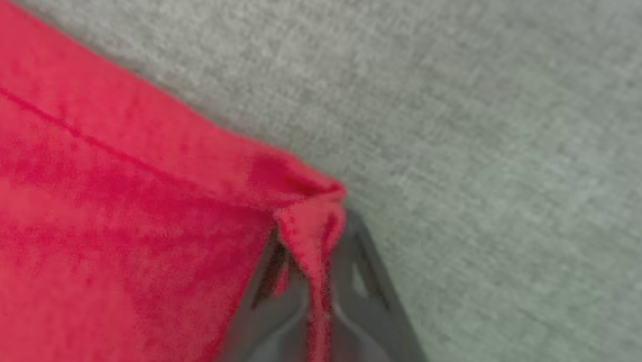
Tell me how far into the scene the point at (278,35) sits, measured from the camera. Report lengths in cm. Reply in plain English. 9 centimetres, roughly.
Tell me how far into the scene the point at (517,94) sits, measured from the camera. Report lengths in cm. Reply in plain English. 9 centimetres, roughly.
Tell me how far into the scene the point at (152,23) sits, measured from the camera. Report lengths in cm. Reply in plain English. 9 centimetres, roughly.
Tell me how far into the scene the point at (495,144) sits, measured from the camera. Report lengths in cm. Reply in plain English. 9 centimetres, roughly.
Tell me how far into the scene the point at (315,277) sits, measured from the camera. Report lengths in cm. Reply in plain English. 8 centimetres, roughly.
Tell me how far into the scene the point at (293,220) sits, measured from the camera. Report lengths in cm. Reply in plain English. 9 centimetres, roughly.
